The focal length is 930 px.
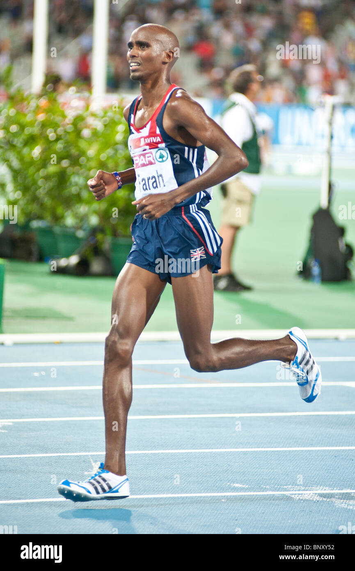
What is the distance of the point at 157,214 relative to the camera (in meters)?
4.51

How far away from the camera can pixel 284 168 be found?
105ft

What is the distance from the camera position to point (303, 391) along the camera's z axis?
5.50 meters

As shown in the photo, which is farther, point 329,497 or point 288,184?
point 288,184

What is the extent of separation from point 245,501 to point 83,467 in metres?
0.98

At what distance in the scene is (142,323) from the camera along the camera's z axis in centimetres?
461

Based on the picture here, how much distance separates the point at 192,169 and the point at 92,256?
25.5 feet

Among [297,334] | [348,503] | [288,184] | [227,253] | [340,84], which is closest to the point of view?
[348,503]

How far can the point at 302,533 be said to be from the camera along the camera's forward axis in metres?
3.99

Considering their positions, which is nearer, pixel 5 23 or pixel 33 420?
pixel 33 420

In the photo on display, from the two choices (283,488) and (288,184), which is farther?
(288,184)

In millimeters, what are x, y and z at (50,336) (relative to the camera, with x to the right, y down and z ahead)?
(-1185, 476, 8641)

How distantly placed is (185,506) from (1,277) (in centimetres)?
469

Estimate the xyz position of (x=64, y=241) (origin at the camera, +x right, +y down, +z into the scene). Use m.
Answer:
(-1.60, -0.62, 13.12)

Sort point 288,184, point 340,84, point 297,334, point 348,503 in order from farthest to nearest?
point 340,84, point 288,184, point 297,334, point 348,503

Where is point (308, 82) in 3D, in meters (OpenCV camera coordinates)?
(4.85, -7.53, 34.44)

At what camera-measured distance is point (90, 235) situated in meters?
12.4

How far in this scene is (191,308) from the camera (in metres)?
4.71

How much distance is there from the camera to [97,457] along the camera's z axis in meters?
5.18

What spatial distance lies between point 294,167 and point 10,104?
1936 cm

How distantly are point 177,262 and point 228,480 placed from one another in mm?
1180

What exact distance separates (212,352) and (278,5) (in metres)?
34.6

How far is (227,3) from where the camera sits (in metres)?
36.4
